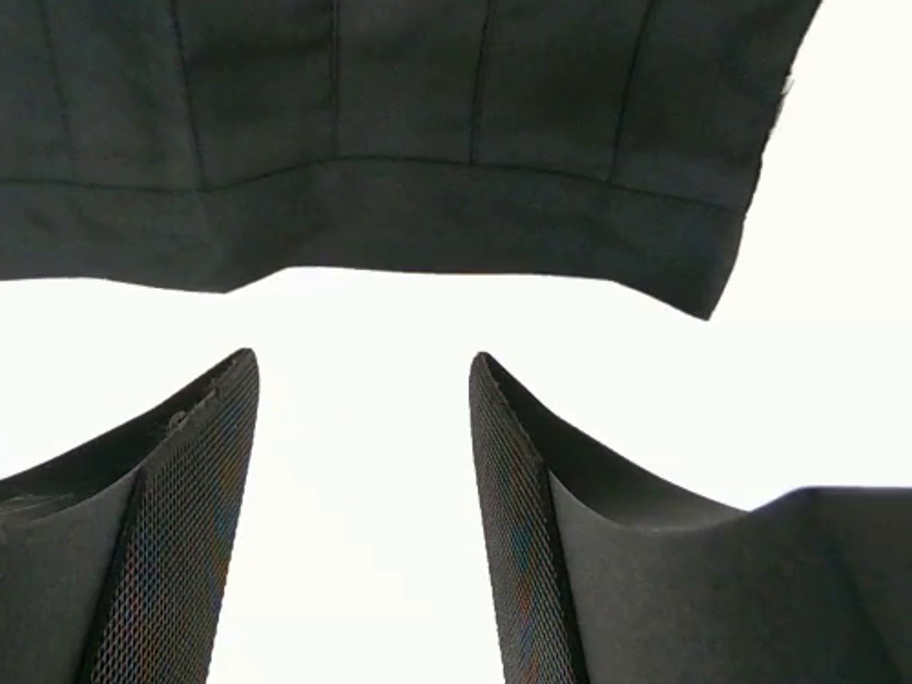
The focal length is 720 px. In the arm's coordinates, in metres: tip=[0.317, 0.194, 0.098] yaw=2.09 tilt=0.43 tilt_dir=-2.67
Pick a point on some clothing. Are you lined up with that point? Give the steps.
Clothing: at (197, 66)
Spot straight below the gripper: (364, 217)
Error right in the picture ≈ -0.045 m
Error up in the picture ≈ 0.049 m
Picture right, in the arm's axes = (cos(yaw), sin(yaw)) = (cos(2.09), sin(2.09)) = (-0.496, 0.868)
Picture up, in the arm's axes = (-sin(yaw), cos(yaw)) = (-0.868, -0.496)
Move = error right * picture right + error up * picture up = -0.045 * (-0.496, 0.868) + 0.049 * (-0.868, -0.496) = (-0.020, -0.063) m
New position = tip + move = (0.317, 0.194) + (-0.020, -0.063) = (0.297, 0.131) m
Distance to move = sqrt((-0.020)^2 + (-0.063)^2) = 0.066 m
Lined up (within 0.02 m)? 0.066 >= 0.02, so no
